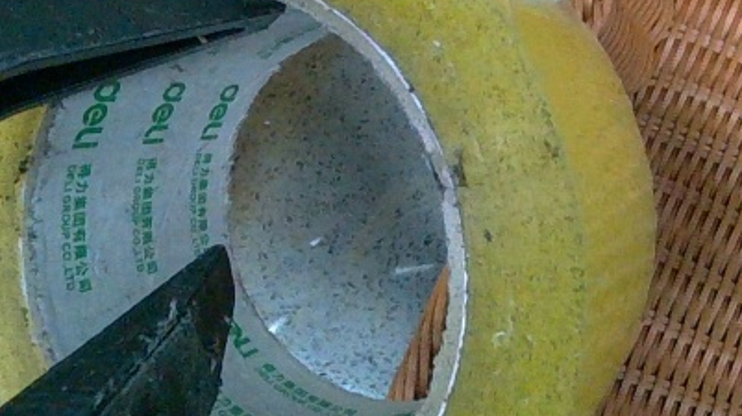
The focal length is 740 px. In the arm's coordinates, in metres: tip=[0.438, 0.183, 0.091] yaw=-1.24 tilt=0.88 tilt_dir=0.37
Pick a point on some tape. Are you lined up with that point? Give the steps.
Tape: pixel (482, 104)
Going straight down, the gripper lands at: (521, 264)
Error right in the picture ≈ -0.005 m
Error up in the picture ≈ 0.017 m
Picture right, in the arm's axes = (cos(yaw), sin(yaw)) = (cos(-1.24), sin(-1.24)) = (0.325, -0.946)
Picture up, in the arm's axes = (-sin(yaw), cos(yaw)) = (0.946, 0.325)
Move = error right × picture right + error up × picture up = -0.005 × (0.325, -0.946) + 0.017 × (0.946, 0.325) = (0.014, 0.010) m
Target = tip + move = (0.438, 0.183) + (0.014, 0.010) = (0.452, 0.193) m
Distance to move = √(0.014² + 0.010²) = 0.017 m
Lined up (within 0.02 m)? 0.017 < 0.02, so yes
